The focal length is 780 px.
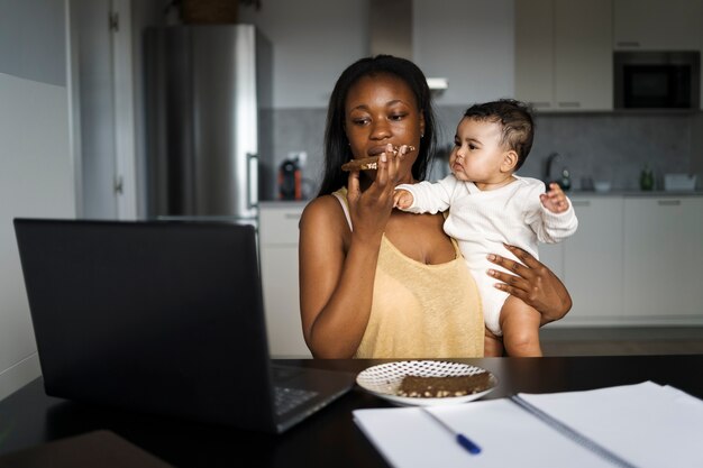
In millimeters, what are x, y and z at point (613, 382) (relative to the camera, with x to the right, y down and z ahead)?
(371, 210, 1098)

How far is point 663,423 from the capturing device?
895 millimetres

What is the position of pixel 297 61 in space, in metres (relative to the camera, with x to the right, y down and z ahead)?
(-0.40, -1.26, 5.66)

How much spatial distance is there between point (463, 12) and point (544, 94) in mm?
829

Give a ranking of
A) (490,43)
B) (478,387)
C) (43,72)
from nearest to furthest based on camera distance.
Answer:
(478,387), (43,72), (490,43)

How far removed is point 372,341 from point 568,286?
3.90 meters

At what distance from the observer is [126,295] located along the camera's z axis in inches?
35.2

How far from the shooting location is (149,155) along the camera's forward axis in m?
4.88

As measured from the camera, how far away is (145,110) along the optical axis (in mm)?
4895

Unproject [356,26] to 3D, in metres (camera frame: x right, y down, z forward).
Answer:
(0.04, -1.51, 5.62)

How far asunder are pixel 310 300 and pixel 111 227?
0.76 m

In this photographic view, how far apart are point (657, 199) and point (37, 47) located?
4059 millimetres

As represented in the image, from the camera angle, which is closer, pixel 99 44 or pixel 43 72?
pixel 43 72

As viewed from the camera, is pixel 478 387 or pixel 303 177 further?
pixel 303 177

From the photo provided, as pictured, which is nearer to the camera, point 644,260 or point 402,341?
point 402,341

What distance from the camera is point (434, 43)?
5562 mm

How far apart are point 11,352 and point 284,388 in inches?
73.0

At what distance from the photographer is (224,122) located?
4.84 meters

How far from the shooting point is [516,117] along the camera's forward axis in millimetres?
1942

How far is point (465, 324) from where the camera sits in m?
1.68

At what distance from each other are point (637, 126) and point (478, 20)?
1436 mm

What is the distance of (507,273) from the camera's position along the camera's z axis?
1.73 metres

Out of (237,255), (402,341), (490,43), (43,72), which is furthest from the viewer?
(490,43)
